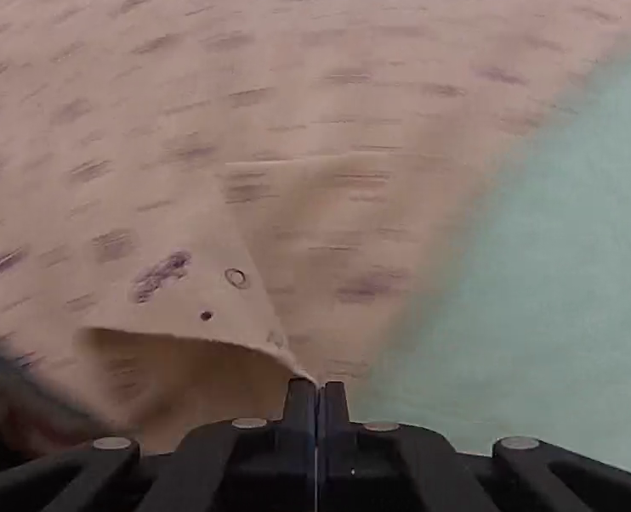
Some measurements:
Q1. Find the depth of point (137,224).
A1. approximately 22.8 cm

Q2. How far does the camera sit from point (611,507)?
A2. approximately 7.3 cm

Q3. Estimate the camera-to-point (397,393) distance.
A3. approximately 19.6 cm

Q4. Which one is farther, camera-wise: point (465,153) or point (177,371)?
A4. point (465,153)

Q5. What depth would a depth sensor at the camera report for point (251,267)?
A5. approximately 21.4 cm

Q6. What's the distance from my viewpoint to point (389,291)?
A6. approximately 21.8 cm

